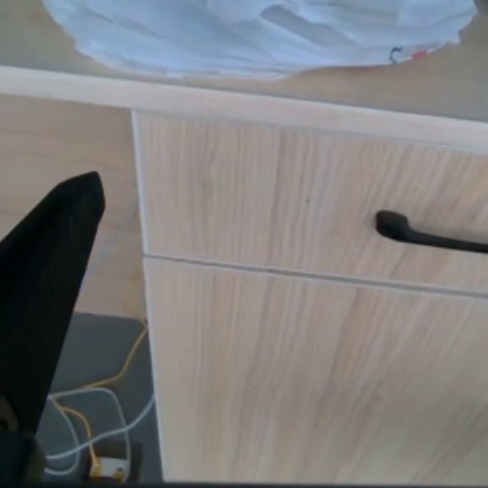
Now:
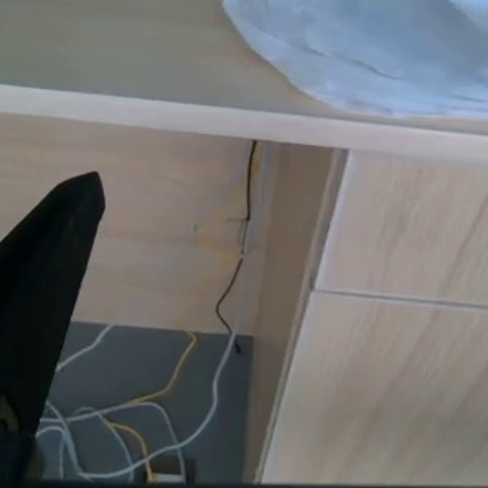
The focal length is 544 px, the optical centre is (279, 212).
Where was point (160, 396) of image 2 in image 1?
[113, 382]
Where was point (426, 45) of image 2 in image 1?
[170, 1]
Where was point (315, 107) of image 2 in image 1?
[93, 67]
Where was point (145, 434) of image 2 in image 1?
[91, 417]
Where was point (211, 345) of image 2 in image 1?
hidden
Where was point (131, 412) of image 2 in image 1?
[82, 397]
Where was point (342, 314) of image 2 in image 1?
[177, 281]
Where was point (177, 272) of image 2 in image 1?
[130, 260]
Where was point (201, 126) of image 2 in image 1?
out of view
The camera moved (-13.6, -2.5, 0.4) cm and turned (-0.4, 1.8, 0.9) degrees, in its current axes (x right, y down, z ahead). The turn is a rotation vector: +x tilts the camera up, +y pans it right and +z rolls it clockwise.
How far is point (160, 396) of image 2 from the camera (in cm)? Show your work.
Match in image 1: (113, 382)
Lens distortion: small
Corrected for the turn = (113, 382) rotated by (0.4, -1.8, -0.9) degrees = (97, 382)
Shift in x = 97 - 160 = -63 px
Pixels from centre = 97 - 279 = -182 px
Depth = (focal length * move right - pixels from centre * move ahead) / shift = (544 * (-13.6) - (-182) * 0.4) / (-63) = (-7398.4 - (-72.8)) / (-63) = -7325.6 / (-63) = 116.3 cm
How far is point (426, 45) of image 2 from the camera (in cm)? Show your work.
Match in image 1: (170, 1)
Lens distortion: small
Corrected for the turn = (170, 1) rotated by (0.4, -1.8, -0.9) degrees = (148, -3)
Shift in x = 148 - 426 = -278 px
Pixels from centre = 148 - 279 = -131 px
Depth = (focal length * move right - pixels from centre * move ahead) / shift = (544 * (-13.6) - (-131) * 0.4) / (-278) = (-7398.4 - (-52.4)) / (-278) = -7346 / (-278) = 26.4 cm
